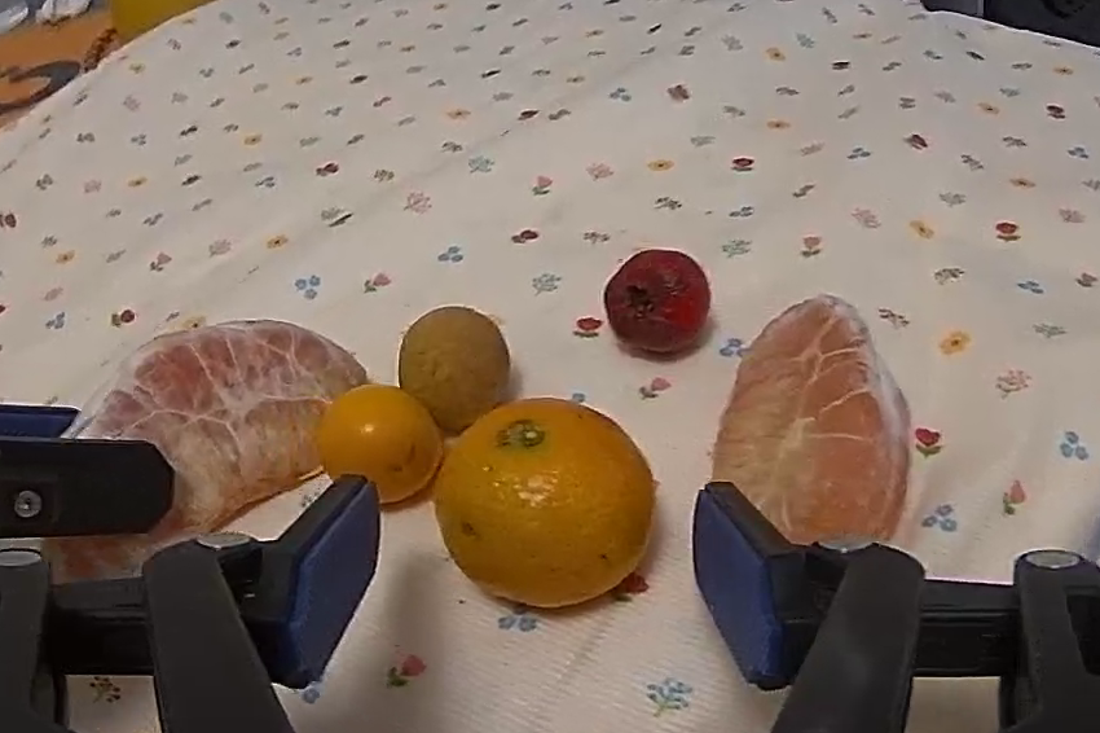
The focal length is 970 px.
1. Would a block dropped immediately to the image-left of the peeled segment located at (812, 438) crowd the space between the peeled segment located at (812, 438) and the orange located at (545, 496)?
Yes.
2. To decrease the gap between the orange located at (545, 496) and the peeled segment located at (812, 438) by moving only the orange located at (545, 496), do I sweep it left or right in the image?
Right.
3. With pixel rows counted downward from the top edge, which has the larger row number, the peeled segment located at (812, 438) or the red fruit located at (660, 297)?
The peeled segment.
